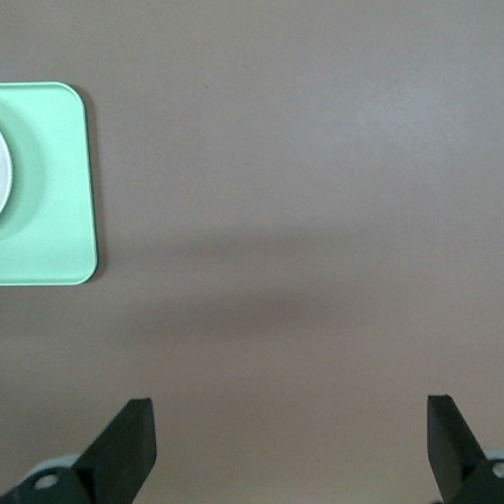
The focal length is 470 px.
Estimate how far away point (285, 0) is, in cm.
57.7
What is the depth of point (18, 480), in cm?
67.4
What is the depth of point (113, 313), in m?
0.64
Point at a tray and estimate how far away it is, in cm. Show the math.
Pixel: (40, 241)
Edge pixels: (14, 83), (16, 284)
Size in the image = √((16 − 14)² + (284 − 83)²) = 201 px
Physical size ≈ 26.8 cm
Depth = focal length × physical size / size in the image = 470 × 26.8 / 201 = 62.7 cm
